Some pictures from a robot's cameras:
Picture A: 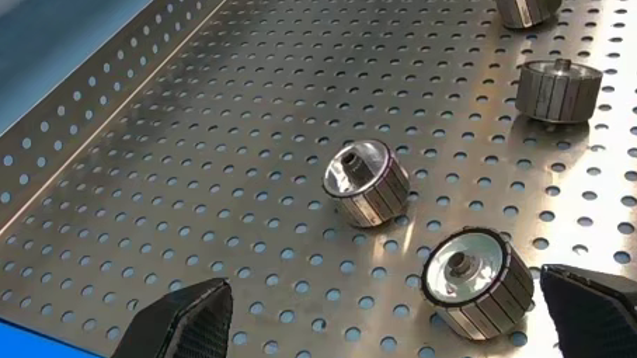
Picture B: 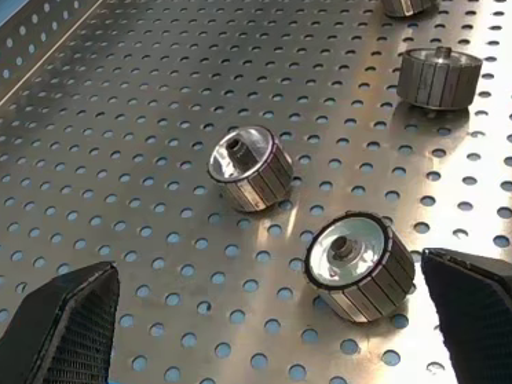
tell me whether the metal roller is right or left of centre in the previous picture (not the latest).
right
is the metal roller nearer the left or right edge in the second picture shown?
right
